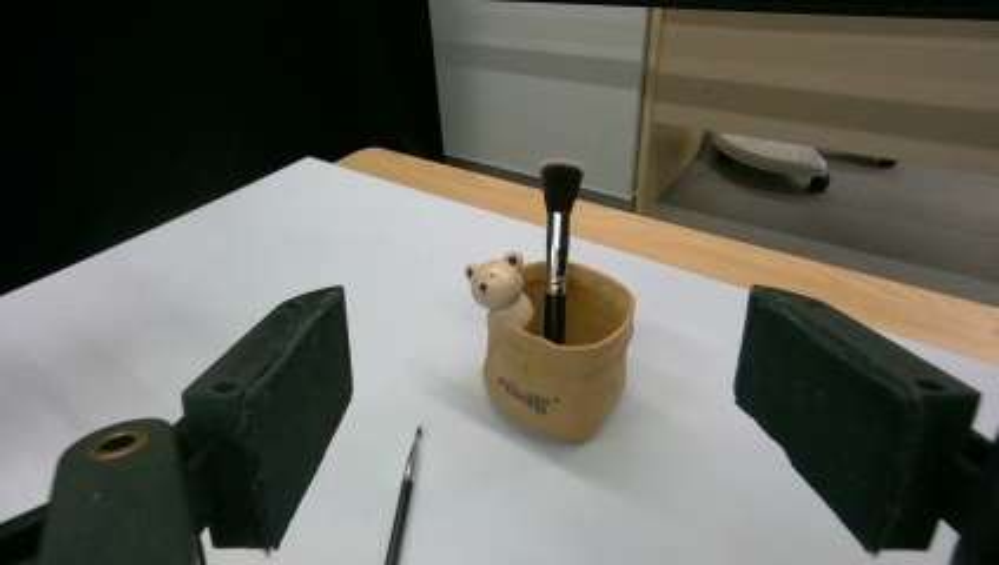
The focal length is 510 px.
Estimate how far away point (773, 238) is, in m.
1.532
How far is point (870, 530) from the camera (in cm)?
6.9
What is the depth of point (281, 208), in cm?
54.4
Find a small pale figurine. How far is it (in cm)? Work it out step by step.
Pixel: (493, 276)
Opposite edges: (473, 297), (522, 288)
Size in the image = √((522 − 473)² + (297 − 288)²) = 50 px
Actual size ≈ 2.5 cm
Distance = focal length × actual size / size in the image = 510 × 2.5 / 50 = 25.5 cm
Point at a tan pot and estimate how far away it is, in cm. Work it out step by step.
Pixel: (552, 382)
Opposite edges: (523, 422), (597, 274)
Size in the image = √((597 − 523)² + (422 − 274)²) = 165 px
Actual size ≈ 9.2 cm
Distance = focal length × actual size / size in the image = 510 × 9.2 / 165 = 28.4 cm
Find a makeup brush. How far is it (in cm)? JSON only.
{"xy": [559, 170], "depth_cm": 28.2}
